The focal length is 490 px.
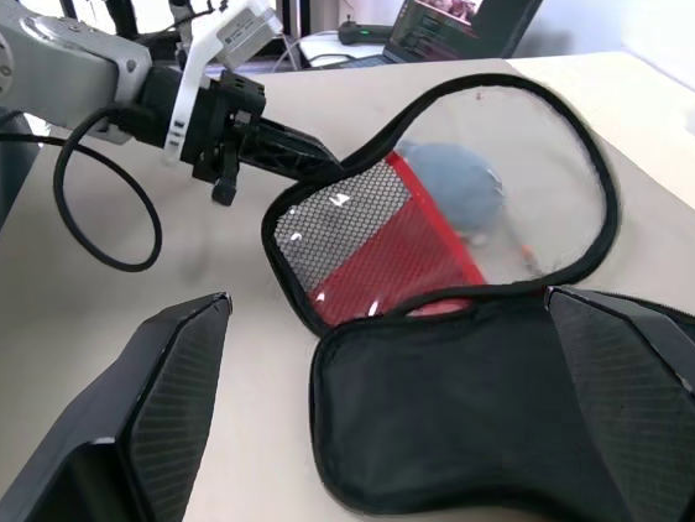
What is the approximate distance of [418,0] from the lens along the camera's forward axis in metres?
0.993

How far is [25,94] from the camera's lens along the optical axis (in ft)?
0.841

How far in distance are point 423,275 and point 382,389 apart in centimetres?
9.1

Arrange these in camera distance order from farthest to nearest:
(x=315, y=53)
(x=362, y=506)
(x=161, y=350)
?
(x=315, y=53) > (x=362, y=506) > (x=161, y=350)

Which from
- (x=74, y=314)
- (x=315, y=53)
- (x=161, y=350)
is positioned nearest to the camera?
(x=161, y=350)

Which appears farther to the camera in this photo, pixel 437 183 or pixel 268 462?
pixel 437 183

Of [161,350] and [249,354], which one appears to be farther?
[249,354]

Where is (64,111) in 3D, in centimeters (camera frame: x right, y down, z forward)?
(-15.9, -8.4, 27.0)

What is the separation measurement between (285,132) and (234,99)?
40mm

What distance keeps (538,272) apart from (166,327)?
31.6 centimetres

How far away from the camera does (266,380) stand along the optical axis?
0.908ft

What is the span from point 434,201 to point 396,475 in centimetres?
19.0

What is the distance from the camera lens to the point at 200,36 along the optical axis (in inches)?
10.52

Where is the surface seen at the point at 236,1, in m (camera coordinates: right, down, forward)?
(-0.059, -0.139, 0.261)

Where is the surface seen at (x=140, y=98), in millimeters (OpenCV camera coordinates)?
(-123, -97, 287)

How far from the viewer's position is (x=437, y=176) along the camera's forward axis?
1.200ft

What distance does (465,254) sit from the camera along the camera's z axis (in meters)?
0.338

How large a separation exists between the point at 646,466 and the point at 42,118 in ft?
1.018

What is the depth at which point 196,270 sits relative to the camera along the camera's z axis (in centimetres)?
34.4

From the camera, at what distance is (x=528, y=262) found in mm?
356

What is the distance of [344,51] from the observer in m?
1.053

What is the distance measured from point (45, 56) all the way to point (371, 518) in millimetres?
284
